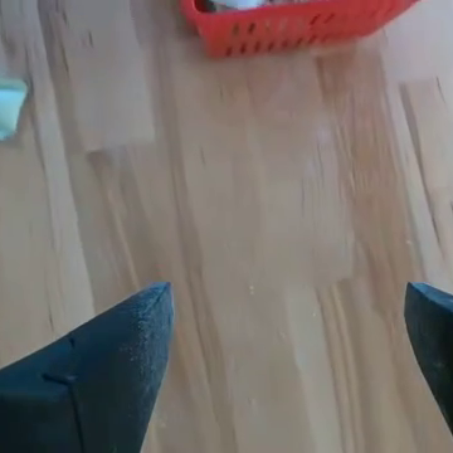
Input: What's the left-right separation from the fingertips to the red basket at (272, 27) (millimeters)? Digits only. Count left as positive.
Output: +3
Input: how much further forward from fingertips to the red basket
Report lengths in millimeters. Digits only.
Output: 101
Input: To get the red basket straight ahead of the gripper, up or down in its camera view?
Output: up
